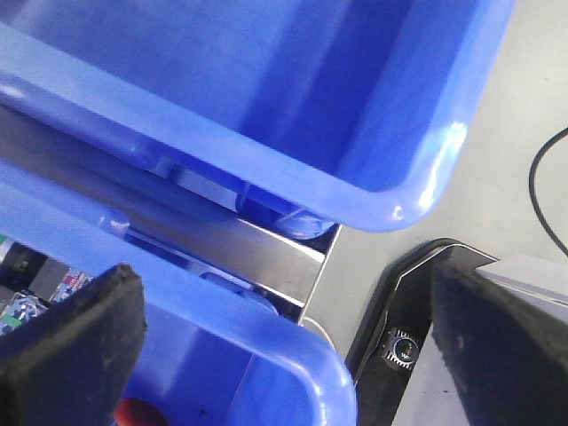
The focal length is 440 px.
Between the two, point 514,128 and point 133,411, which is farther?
point 514,128

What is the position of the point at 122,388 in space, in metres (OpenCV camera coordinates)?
(-0.035, 0.042, 0.096)

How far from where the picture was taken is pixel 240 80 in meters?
0.336

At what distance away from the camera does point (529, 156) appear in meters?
1.129

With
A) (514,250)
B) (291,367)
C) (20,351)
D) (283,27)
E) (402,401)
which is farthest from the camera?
(514,250)

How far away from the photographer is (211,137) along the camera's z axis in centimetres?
16.4

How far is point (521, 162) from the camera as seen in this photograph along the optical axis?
1.126 m

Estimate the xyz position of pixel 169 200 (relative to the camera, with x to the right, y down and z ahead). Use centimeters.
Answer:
(-7.8, 0.3, 29.8)

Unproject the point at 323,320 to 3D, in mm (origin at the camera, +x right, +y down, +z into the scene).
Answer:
(89, 288, 1006)

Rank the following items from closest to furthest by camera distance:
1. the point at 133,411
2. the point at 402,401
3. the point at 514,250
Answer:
the point at 133,411 → the point at 402,401 → the point at 514,250

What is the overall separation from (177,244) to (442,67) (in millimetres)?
194

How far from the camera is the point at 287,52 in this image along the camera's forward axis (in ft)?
1.133

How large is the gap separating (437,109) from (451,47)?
3.7cm

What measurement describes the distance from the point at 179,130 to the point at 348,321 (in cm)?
91.5

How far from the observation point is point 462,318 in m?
0.094

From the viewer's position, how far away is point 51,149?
0.292m

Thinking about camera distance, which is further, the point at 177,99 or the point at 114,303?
the point at 177,99

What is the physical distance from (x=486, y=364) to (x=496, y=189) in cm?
113.7

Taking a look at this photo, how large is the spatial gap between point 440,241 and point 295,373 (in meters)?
0.924

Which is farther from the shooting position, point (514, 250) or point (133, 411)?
point (514, 250)

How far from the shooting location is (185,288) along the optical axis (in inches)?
6.17

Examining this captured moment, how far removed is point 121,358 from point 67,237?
0.075 m

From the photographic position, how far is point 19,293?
25.9cm
